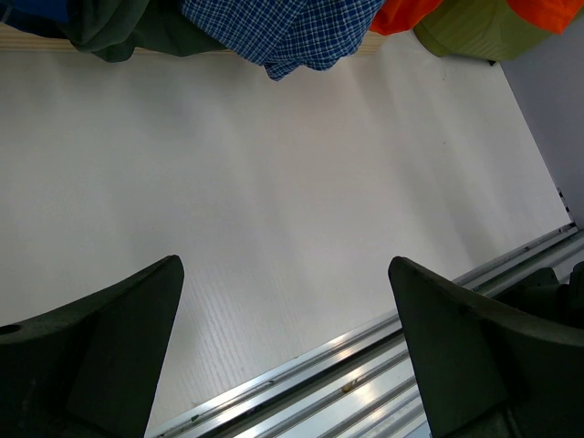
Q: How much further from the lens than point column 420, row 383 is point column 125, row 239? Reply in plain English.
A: 7.6 in farther.
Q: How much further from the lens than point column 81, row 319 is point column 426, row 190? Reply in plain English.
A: 16.2 in farther.
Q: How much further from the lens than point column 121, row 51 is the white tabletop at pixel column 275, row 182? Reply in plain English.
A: 3.3 in farther.
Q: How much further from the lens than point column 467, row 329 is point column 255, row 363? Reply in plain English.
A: 9.7 in farther.
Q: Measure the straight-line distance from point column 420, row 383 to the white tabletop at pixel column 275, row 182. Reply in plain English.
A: I'd say 11.7 in.
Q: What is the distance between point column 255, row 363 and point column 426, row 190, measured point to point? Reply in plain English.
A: Around 12.8 in, point to point.
